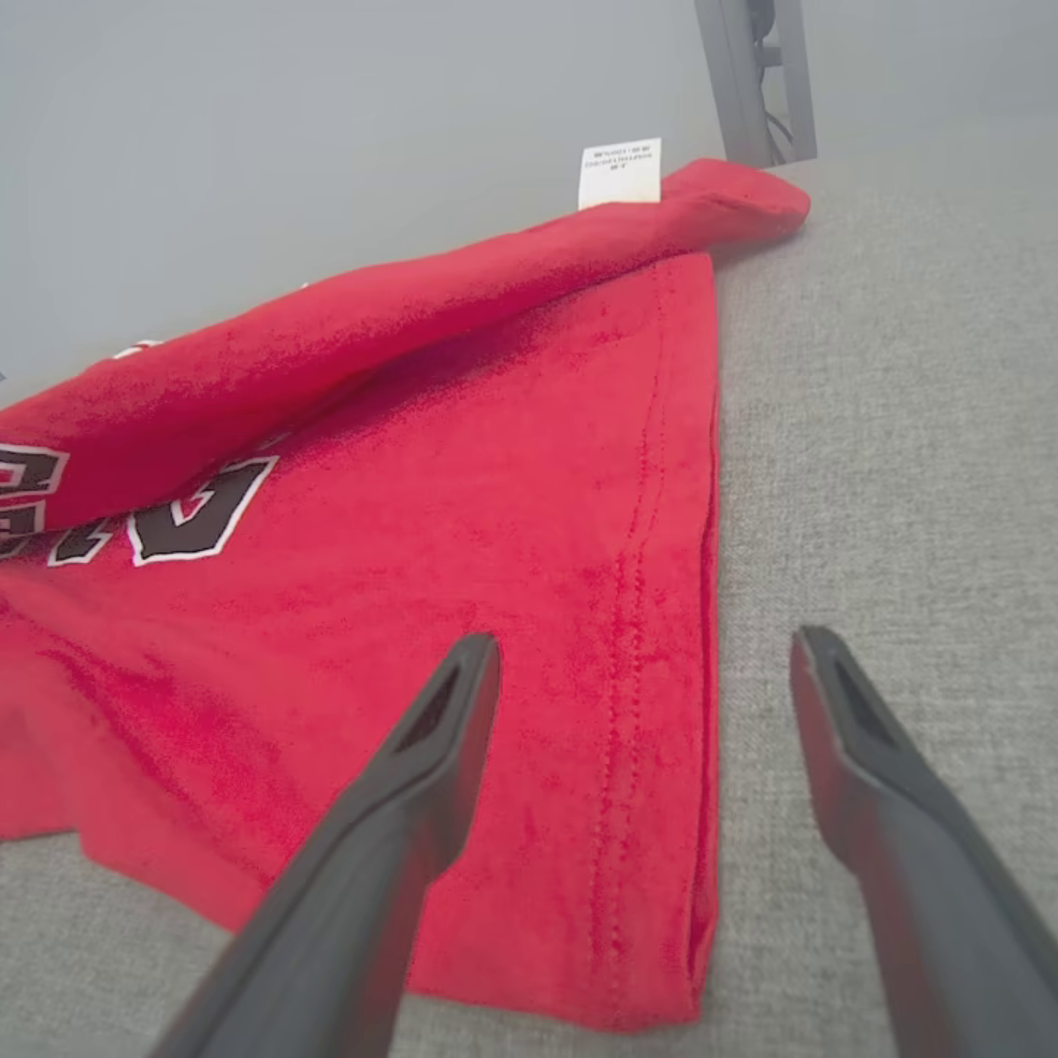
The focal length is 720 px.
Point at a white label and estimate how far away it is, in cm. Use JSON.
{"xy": [622, 174], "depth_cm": 21.9}
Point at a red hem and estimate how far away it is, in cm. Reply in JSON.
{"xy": [650, 689], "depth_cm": 12.5}
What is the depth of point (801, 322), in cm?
19.6
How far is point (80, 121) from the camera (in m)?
0.602
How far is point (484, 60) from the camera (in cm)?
53.8
